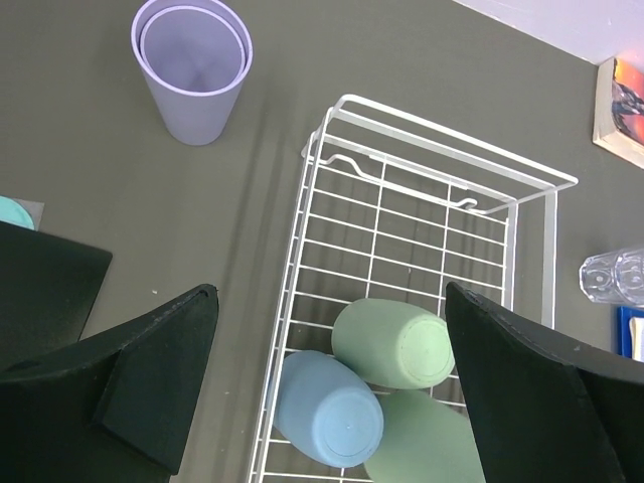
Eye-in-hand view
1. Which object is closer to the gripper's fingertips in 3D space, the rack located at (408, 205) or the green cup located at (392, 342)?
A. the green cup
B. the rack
A
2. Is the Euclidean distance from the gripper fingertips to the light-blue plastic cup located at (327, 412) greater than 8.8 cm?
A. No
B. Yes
B
